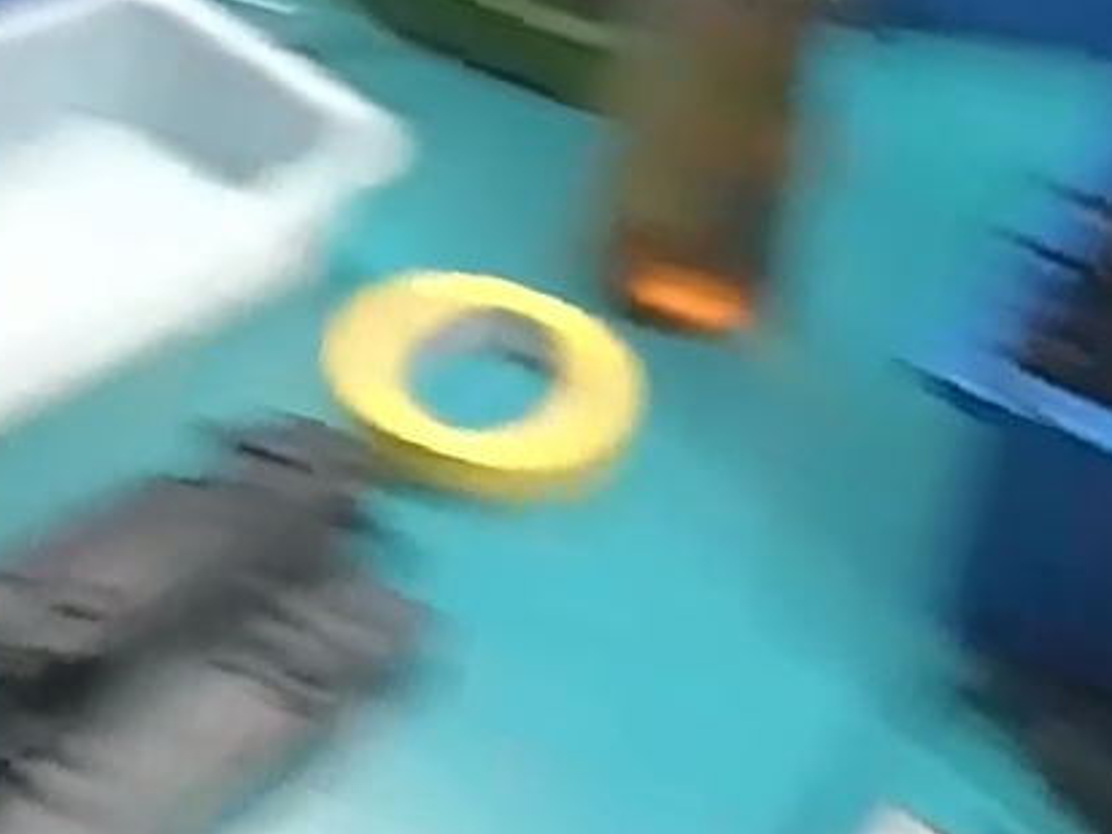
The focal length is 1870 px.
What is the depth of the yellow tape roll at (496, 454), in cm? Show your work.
Endpoints: (322, 381), (646, 381)
True span ≈ 12.1 cm
Span in pixels = 646 - 322 = 324 px
Depth = focal length * true span / span in pixels = 1870 * 12.1 / 324 = 69.8 cm
